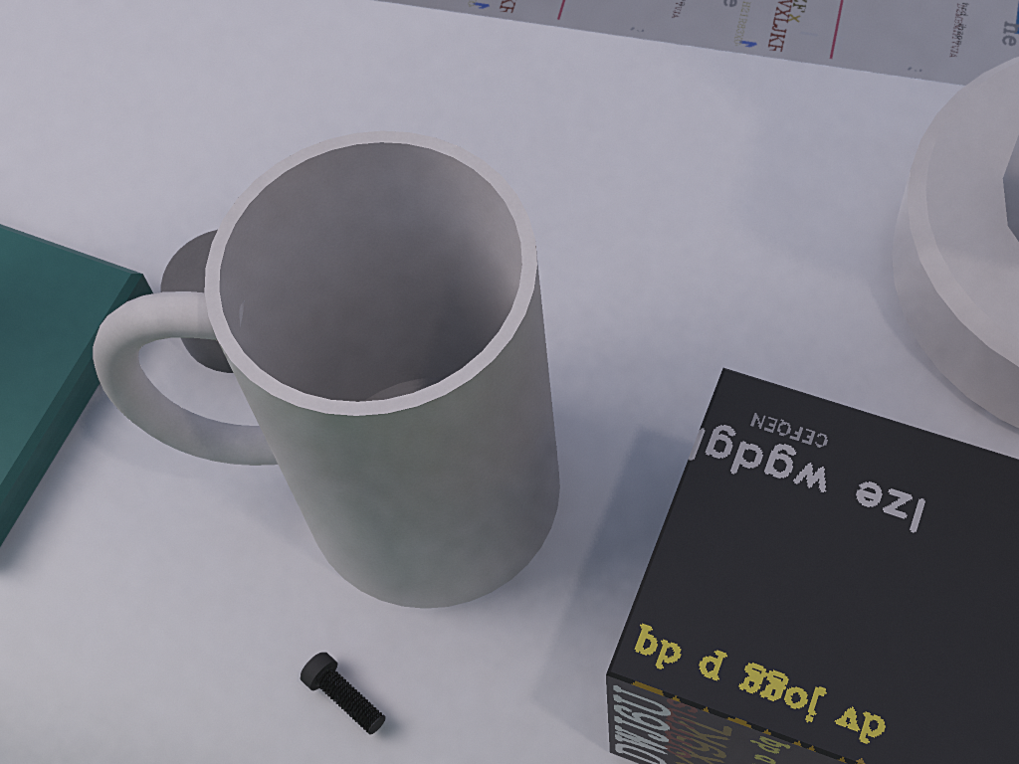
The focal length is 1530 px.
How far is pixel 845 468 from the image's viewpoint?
32.8cm

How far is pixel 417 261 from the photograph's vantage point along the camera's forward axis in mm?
362

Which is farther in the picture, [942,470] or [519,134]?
[519,134]

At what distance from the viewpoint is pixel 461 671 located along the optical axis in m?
0.379

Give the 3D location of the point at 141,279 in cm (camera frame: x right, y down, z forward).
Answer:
(-10.3, -2.9, 42.6)

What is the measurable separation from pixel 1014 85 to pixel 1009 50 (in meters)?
1.069

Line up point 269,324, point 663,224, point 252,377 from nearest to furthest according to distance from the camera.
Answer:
point 252,377
point 269,324
point 663,224

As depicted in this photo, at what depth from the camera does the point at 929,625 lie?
1.018 feet

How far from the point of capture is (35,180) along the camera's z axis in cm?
46.0

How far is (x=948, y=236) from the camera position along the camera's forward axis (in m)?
0.387

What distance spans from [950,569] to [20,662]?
0.754 ft

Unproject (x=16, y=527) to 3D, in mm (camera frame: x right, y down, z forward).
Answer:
(-131, 39, 406)

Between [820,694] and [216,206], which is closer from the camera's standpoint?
[820,694]

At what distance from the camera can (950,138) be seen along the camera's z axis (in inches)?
15.79

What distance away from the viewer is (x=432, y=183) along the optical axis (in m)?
0.331

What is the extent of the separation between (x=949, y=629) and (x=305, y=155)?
0.540 feet

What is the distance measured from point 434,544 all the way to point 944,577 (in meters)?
0.113
